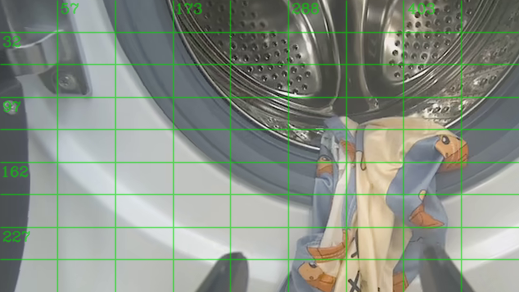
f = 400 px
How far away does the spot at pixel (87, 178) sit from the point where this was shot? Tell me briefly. 31.4 centimeters.
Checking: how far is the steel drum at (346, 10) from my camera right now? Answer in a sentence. That's 56.5 centimeters.
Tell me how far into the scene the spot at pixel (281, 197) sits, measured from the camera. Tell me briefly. 33.2 centimeters or so.
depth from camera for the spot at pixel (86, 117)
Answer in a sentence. The camera is 30.3 centimeters from the spot at pixel (86, 117).
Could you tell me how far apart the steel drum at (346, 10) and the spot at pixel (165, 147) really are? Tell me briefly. Roughly 36.8 centimeters in a straight line.
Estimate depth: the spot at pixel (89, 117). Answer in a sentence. The depth is 30.2 centimeters.
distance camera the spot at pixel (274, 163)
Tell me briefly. Around 32.1 centimeters.
